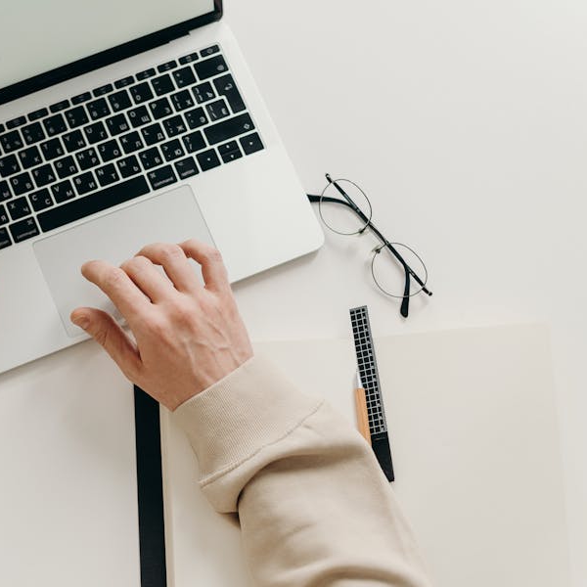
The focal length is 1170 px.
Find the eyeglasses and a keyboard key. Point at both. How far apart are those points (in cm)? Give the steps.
Eyeglasses: at (385, 255), depth ~ 97.7 cm
Keyboard key: at (93, 203), depth ~ 95.7 cm
Gap in the image plane ~ 24.8 cm
Depth gap = 97.7 - 95.7 = 2.0 cm
Distance = sqrt(gap in the image plane**2 + depth gap**2) = sqrt(24.8**2 + 2.0**2) = 24.9 cm
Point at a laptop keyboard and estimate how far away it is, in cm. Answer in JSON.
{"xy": [98, 149], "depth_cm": 96.3}
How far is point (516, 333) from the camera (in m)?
0.94
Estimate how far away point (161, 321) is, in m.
0.92
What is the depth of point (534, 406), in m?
0.93
